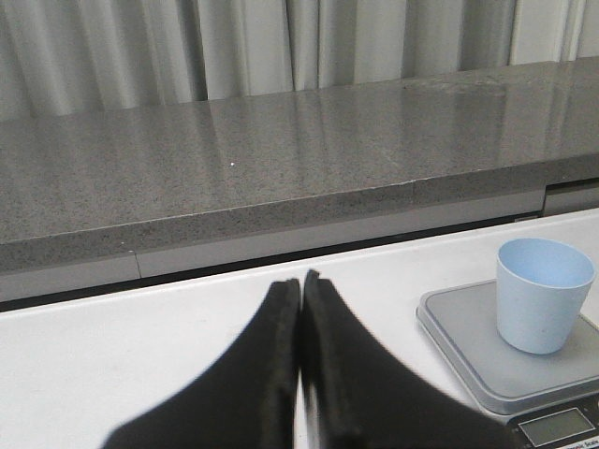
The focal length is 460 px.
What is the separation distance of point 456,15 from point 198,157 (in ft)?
2.621

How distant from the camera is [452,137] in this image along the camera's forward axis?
0.762 m

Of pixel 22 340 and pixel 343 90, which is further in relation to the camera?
pixel 343 90

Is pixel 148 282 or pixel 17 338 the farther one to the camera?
pixel 148 282

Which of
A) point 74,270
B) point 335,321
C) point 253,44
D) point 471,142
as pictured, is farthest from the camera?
point 253,44

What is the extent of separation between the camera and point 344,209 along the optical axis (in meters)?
0.613

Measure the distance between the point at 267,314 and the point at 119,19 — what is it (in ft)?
3.486

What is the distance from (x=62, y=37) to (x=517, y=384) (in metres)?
1.057

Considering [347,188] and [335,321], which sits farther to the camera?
[347,188]

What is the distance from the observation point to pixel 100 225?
1.844 feet

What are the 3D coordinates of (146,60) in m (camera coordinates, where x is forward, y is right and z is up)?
(1.084, -0.361, 0.337)

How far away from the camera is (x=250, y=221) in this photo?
59.2 centimetres

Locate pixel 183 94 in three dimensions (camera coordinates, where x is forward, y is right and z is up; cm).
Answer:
(110.6, -28.0, 26.4)

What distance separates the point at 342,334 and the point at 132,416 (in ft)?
1.318

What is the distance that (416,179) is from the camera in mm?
622

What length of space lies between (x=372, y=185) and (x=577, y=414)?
1.096 feet

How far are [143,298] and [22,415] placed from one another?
17.8cm

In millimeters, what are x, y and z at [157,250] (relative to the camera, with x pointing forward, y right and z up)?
(587, -182, -59)

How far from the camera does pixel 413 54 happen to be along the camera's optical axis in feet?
4.009

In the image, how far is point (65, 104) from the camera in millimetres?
1049

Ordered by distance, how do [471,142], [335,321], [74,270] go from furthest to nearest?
[471,142] → [74,270] → [335,321]

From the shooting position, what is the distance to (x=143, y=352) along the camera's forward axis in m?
0.496

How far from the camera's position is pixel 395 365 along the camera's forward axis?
0.252 ft
